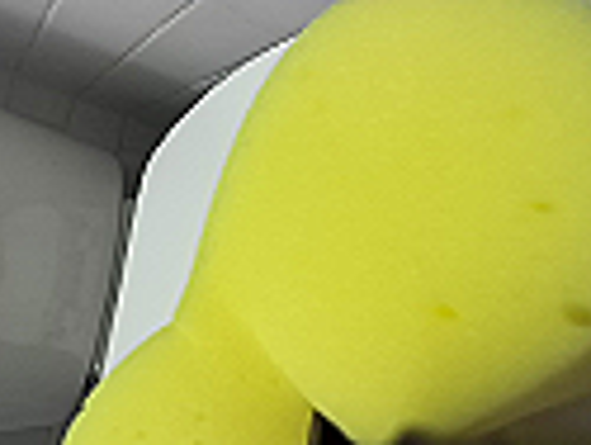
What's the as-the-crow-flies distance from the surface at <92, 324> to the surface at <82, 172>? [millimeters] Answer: roughly 166 mm
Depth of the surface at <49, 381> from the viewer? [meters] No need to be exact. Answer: roughly 0.43 m
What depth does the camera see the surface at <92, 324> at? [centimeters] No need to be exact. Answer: roughly 44 cm
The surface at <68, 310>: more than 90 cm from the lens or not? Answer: no
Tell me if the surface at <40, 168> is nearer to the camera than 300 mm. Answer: no
